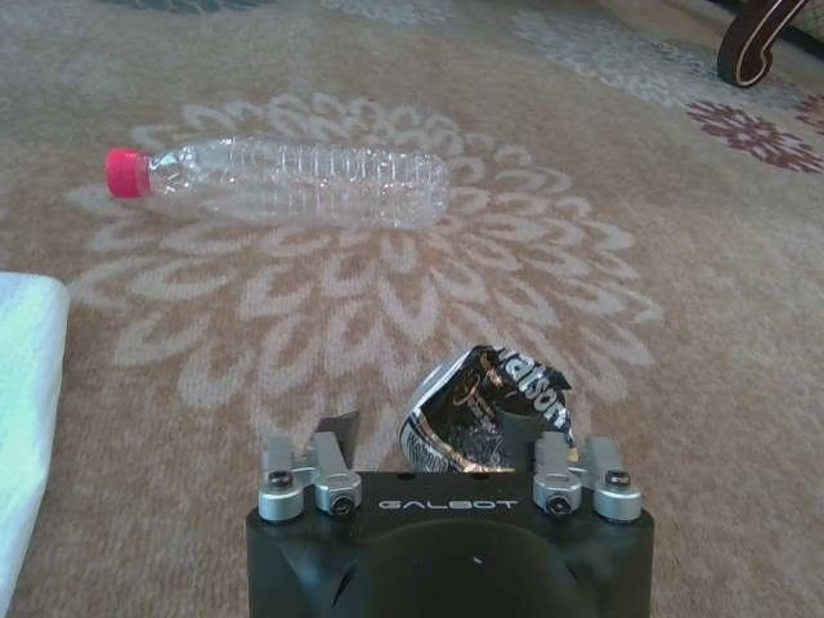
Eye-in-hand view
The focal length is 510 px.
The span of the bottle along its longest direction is 23.4 cm.
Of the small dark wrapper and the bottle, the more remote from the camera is the bottle.
